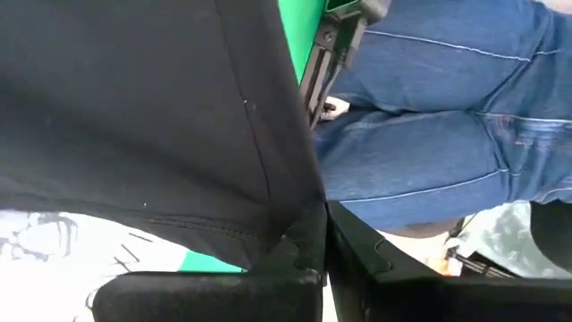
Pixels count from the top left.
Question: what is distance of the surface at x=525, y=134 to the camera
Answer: 44.4cm

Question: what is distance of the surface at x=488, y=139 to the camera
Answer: 45.1cm

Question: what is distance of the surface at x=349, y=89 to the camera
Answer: 43.0cm

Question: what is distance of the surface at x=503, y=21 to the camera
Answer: 40.4cm

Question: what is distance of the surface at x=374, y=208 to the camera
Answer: 44.6cm

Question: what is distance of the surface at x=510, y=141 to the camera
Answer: 45.1cm

